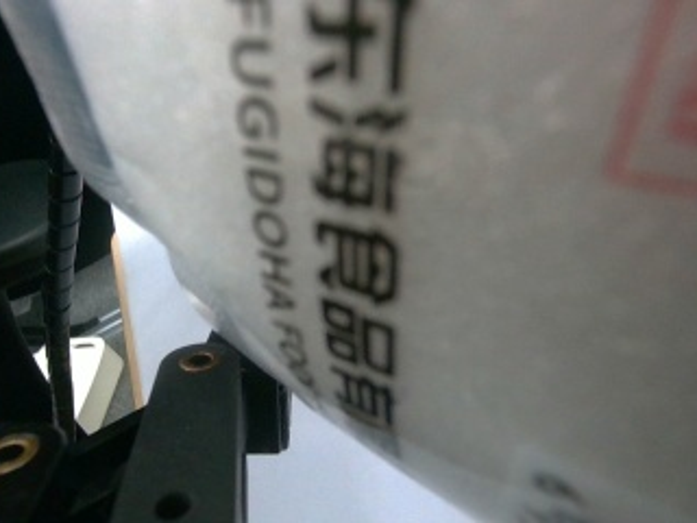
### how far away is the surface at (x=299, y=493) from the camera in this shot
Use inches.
7 inches.

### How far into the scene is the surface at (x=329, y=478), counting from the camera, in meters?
0.18 meters.

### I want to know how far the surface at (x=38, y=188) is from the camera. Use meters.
0.23 meters.

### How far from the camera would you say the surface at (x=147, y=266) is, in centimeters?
30 centimeters.

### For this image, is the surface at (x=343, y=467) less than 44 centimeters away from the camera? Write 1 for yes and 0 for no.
1

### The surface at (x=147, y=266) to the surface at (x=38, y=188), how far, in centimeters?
8 centimeters.

